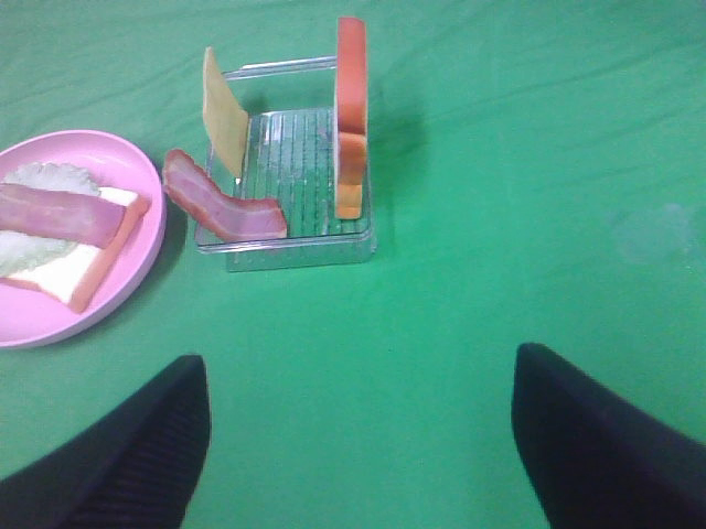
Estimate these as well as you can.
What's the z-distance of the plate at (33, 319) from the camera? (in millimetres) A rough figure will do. 432 mm
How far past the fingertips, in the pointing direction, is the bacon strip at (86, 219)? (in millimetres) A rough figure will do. 321 mm
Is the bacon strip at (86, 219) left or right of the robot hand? Left
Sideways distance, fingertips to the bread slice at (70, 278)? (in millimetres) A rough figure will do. Left by 212 mm
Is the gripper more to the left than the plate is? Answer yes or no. No
